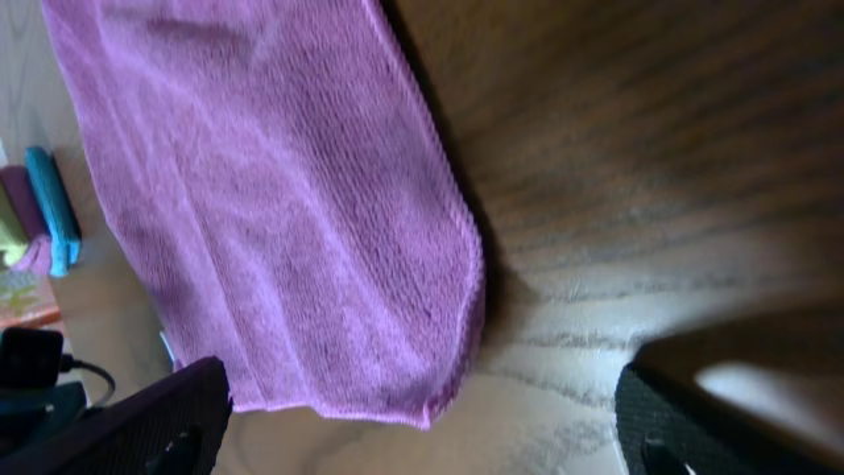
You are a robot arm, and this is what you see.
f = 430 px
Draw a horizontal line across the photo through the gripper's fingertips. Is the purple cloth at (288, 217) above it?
Yes.

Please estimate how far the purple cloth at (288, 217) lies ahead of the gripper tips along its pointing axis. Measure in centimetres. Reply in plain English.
The along-axis distance from the fingertips to the purple cloth at (288, 217) works out to 8.8 cm.

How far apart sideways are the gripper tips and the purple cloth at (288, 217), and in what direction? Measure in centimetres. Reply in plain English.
With respect to the gripper tips, the lateral displacement of the purple cloth at (288, 217) is 5.3 cm left.

